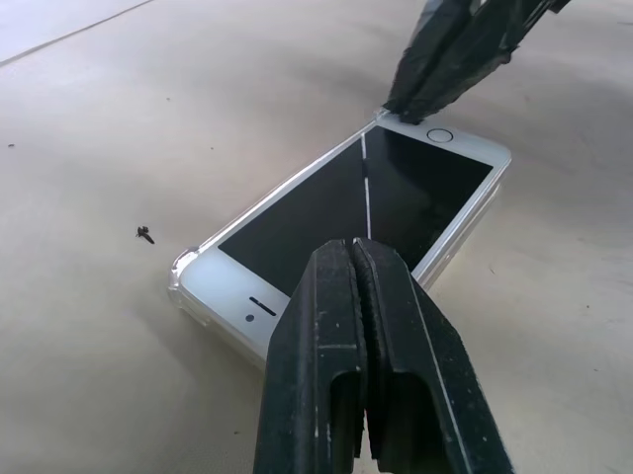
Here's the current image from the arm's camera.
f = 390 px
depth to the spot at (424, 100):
6.0 in
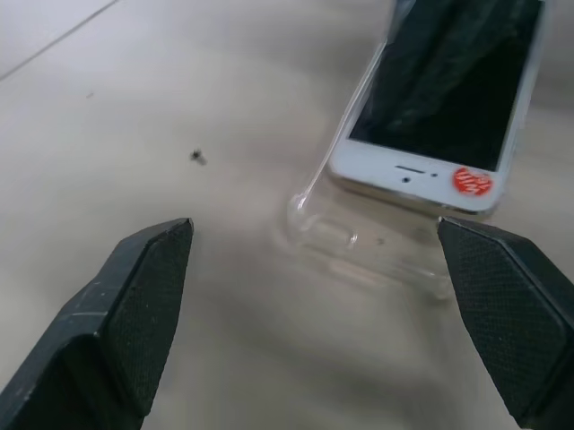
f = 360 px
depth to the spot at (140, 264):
2.7 in
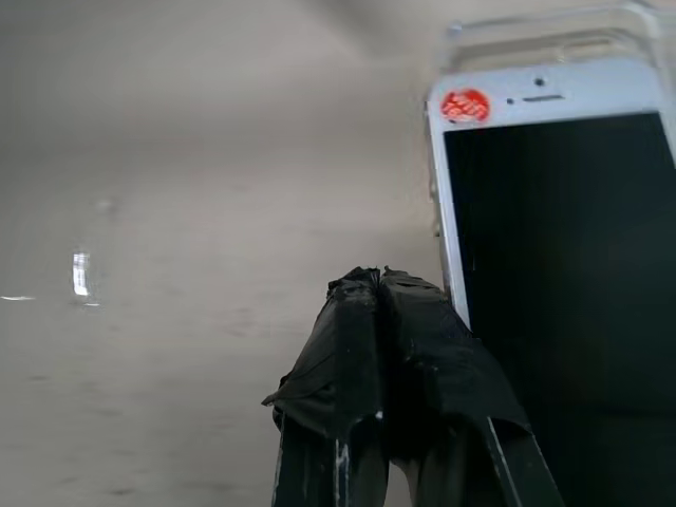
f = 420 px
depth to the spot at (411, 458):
2.5 in
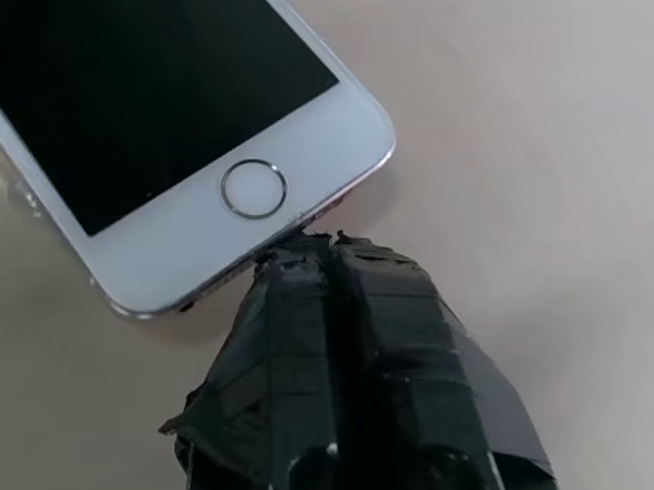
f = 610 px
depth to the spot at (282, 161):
4.3 in
